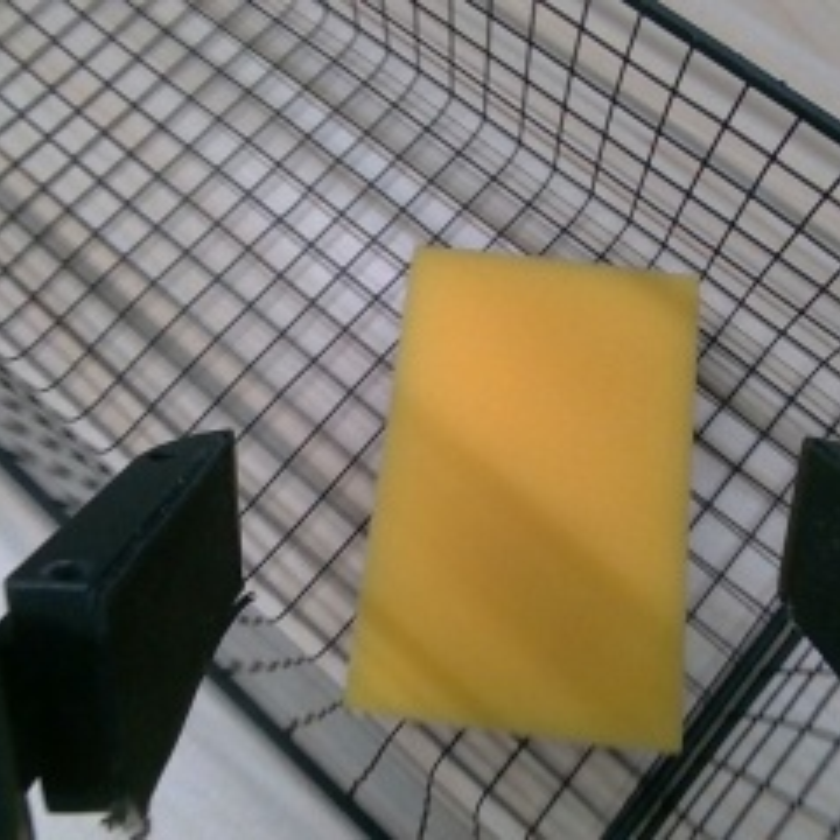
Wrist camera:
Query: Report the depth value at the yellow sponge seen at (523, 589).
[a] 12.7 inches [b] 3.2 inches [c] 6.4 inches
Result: c
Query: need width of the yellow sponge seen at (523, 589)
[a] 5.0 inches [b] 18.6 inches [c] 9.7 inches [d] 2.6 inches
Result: d
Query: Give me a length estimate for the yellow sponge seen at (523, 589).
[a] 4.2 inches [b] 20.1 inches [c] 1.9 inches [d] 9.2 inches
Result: a
